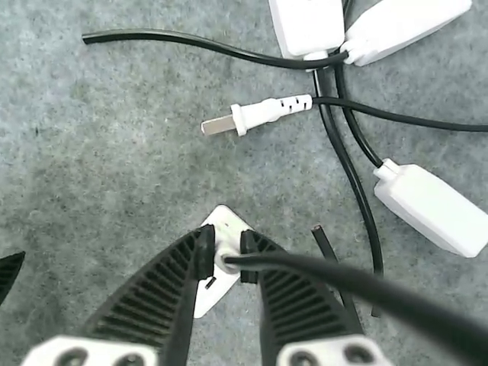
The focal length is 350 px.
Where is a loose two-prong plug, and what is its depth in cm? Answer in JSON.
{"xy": [259, 114], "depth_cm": 16.9}
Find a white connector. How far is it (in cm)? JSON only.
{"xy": [225, 218], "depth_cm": 18.7}
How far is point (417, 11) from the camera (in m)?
0.17
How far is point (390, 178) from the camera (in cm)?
16.8
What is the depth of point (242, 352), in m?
0.19
